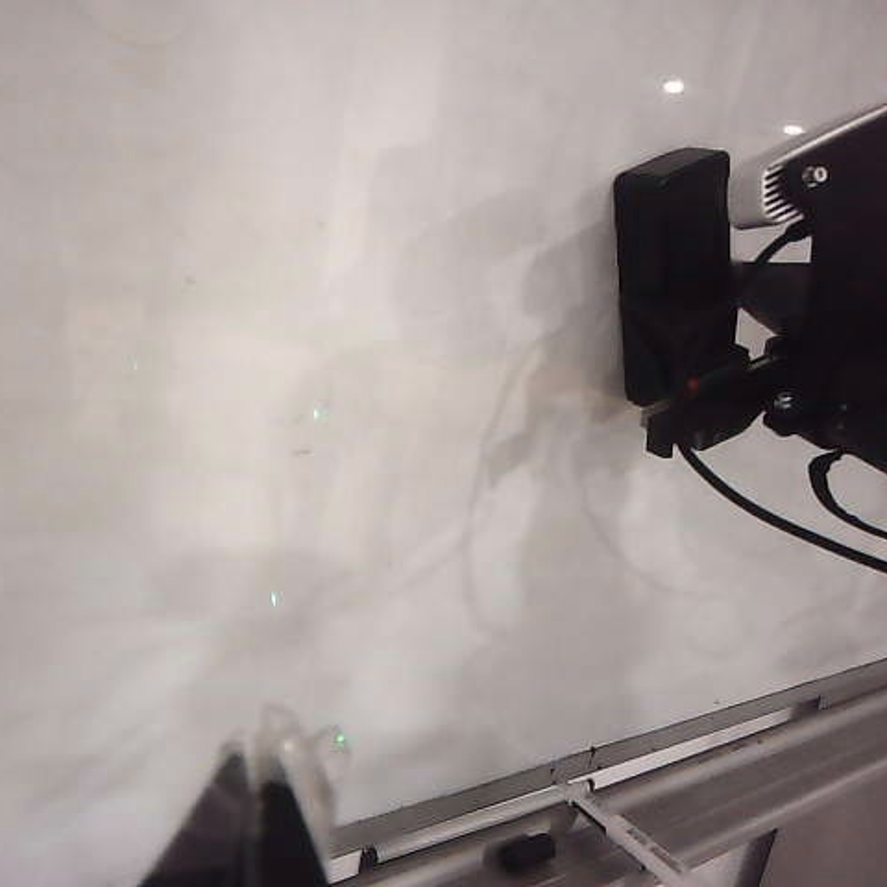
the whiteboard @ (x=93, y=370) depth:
29.2 centimetres
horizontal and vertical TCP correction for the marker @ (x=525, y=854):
right: 12.8 centimetres; down: 26.4 centimetres
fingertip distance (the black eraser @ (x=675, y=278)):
28.4 centimetres
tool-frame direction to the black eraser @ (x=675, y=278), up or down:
up
